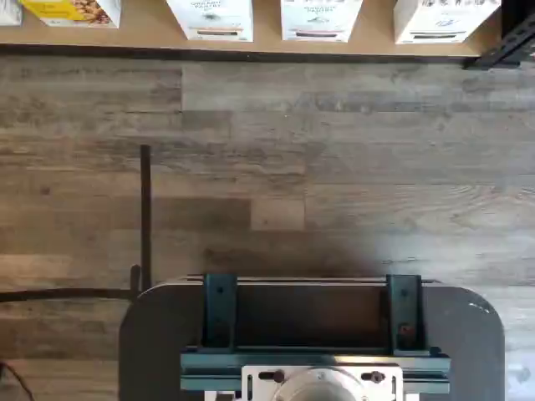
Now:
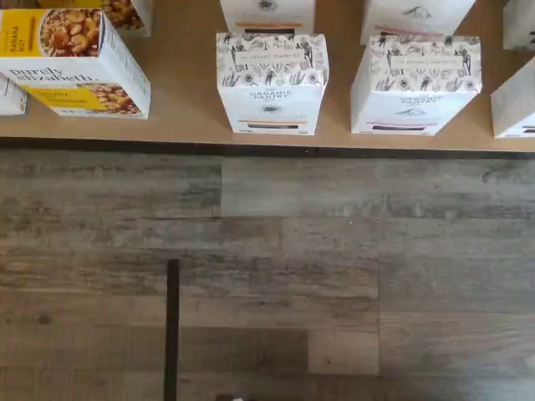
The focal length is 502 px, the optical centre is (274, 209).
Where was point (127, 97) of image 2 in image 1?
[100, 8]
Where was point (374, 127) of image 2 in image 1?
[297, 34]
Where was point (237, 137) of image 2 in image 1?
[191, 43]
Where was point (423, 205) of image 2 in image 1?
[343, 101]
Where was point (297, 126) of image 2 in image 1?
[236, 33]
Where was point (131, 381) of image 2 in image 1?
[116, 237]
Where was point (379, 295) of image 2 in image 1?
[306, 172]
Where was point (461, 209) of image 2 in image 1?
[372, 104]
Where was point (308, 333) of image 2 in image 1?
[251, 201]
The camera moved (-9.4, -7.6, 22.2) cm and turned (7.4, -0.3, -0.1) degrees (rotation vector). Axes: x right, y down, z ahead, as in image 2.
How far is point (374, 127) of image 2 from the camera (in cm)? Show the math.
In image 1: (297, 34)
Lens distortion: small
Corrected for the turn = (297, 34) rotated by (-7.4, 0.3, 0.1) degrees = (299, 104)
Disparity in x = 299 − 374 = -75 px
Pixels from centre = 299 − 274 = 25 px
Depth = (focal length × move right − pixels from centre × move ahead) / disparity = (502 × (-9.4) − 25 × 22.2) / (-75) = (-4718.8 − 555) / (-75) = -5273.8 / (-75) = 70.3 cm
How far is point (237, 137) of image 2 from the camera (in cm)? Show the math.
In image 1: (191, 43)
Lens distortion: small
Corrected for the turn = (191, 43) rotated by (-7.4, 0.3, 0.1) degrees = (197, 112)
Disparity in x = 197 − 237 = -40 px
Pixels from centre = 197 − 274 = -77 px
Depth = (focal length × move right − pixels from centre × move ahead) / disparity = (502 × (-9.4) − (-77) × 22.2) / (-40) = (-4718.8 − (-1709.4)) / (-40) = -3009.4 / (-40) = 75.2 cm
